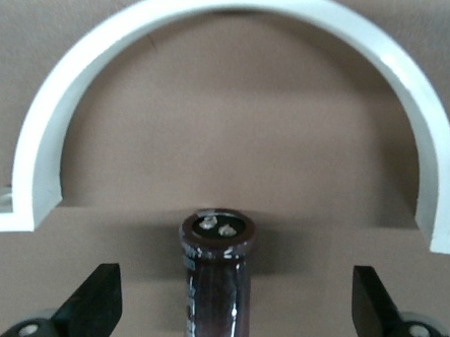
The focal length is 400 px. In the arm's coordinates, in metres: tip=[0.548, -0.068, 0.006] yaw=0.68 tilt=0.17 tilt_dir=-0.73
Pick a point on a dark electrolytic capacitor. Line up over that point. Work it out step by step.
Dark electrolytic capacitor: pixel (215, 236)
Going straight down, the gripper lands at: (236, 287)
Offset right in the image ≈ -0.007 m
Offset up in the image ≈ 0.028 m
Image right, in the arm's axes = (cos(yaw), sin(yaw)) = (cos(0.68), sin(0.68)) = (0.778, 0.629)
Image up, in the arm's axes = (-sin(yaw), cos(yaw)) = (-0.629, 0.778)
Move = offset right · image right + offset up · image up = -0.007 · (0.778, 0.629) + 0.028 · (-0.629, 0.778) = (-0.023, 0.017) m
Goal = tip + move = (0.548, -0.068) + (-0.023, 0.017) = (0.525, -0.051) m
Distance to move = √((-0.023)² + 0.017²) = 0.029 m
Lined up before the move (within 0.02 m)? 0.029 ≥ 0.02, so no
